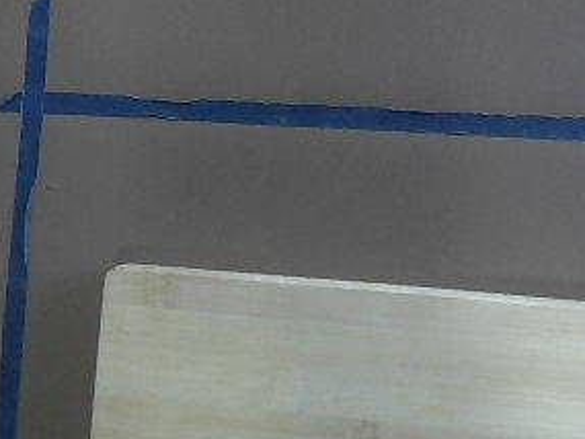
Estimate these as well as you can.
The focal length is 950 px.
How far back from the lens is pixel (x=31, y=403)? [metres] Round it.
0.45 m or so.
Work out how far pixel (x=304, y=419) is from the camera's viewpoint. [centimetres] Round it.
Roughly 41 cm.
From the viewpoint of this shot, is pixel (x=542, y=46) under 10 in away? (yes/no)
no
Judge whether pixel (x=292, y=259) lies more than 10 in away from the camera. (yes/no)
yes
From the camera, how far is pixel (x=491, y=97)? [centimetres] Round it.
That's 40 cm.
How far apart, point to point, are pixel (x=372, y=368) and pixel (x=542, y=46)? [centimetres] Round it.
Around 15 cm, point to point.
